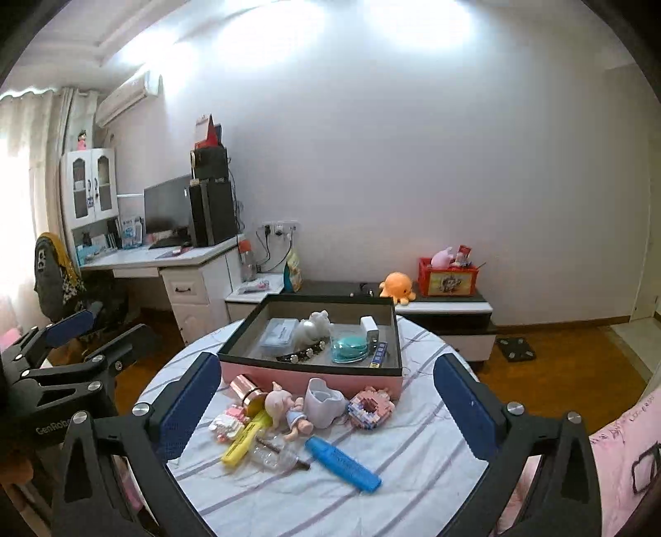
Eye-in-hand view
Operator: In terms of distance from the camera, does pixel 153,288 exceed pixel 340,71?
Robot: yes
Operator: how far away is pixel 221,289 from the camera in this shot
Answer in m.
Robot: 1.3
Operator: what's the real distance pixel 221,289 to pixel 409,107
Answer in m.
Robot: 1.5
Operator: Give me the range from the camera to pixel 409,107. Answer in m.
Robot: 1.2
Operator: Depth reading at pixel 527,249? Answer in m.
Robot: 1.3
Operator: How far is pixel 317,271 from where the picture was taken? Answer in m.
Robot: 1.6
